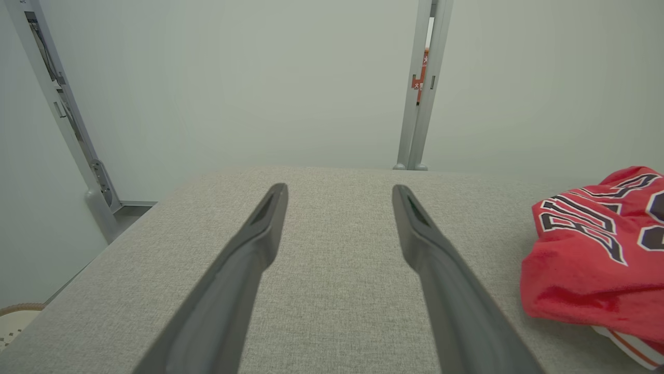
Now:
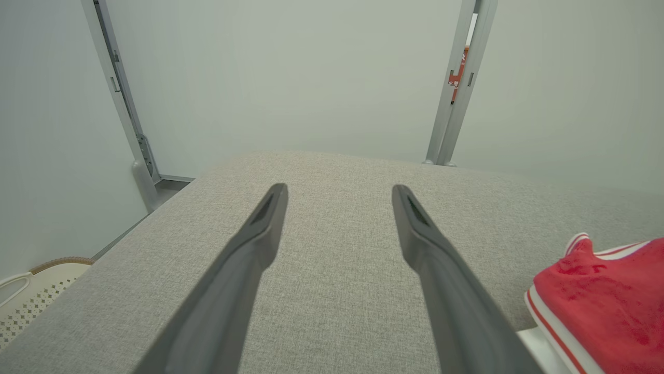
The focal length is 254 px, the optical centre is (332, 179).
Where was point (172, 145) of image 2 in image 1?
[131, 168]
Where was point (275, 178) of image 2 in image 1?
[238, 199]
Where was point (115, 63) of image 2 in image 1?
[62, 86]
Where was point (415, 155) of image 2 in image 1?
[385, 162]
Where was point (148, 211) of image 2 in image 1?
[108, 241]
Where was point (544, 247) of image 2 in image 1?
[515, 249]
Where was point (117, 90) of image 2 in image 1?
[62, 116]
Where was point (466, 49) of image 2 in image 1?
[426, 51]
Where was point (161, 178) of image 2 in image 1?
[121, 205]
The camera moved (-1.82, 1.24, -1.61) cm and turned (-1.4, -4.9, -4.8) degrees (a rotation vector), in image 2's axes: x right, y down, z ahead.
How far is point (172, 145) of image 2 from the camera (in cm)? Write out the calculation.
Same point in image 1: (131, 168)
Lens distortion: small
Corrected for the turn = (131, 168) rotated by (1.4, 4.9, 4.8) degrees = (166, 148)
Disparity in x = 166 - 172 = -6 px, too small to triangulate
Depth by eye ≈ 87.3 cm
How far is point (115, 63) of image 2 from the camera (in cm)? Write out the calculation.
Same point in image 1: (62, 86)
Lens distortion: too large to triangulate
Depth by eye ≈ 74.9 cm
